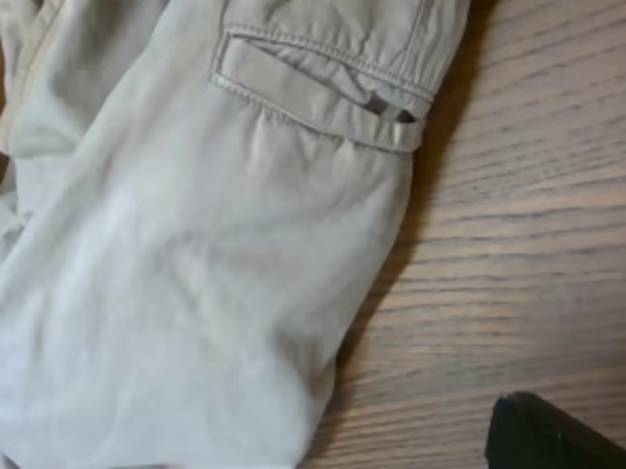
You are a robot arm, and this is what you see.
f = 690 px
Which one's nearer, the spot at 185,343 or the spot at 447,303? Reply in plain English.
The spot at 185,343 is closest.
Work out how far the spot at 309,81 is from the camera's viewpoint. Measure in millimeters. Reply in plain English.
Its depth is about 231 millimetres.
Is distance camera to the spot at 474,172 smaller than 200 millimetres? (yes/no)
No
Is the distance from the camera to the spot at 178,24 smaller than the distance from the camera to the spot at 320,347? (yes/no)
Yes
